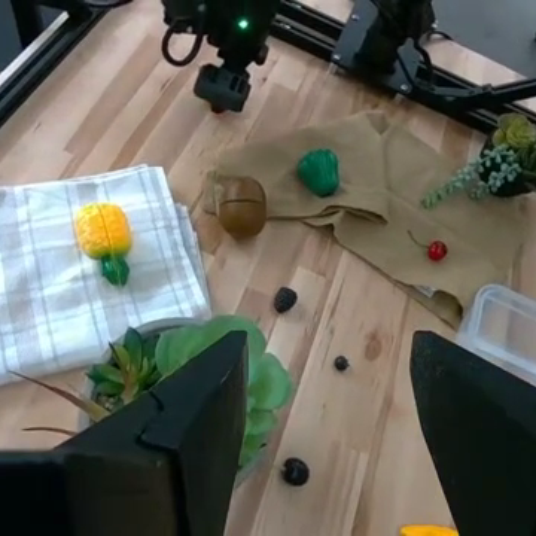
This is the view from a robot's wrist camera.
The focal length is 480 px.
Going sideways from the left border of the picture to the potted succulent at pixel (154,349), would the path cross the dark round berry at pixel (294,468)'s horizontal position?
No
If I'm looking into the lens and want the dark round berry moved next to the potted succulent, do I move it to my left or right?
Right
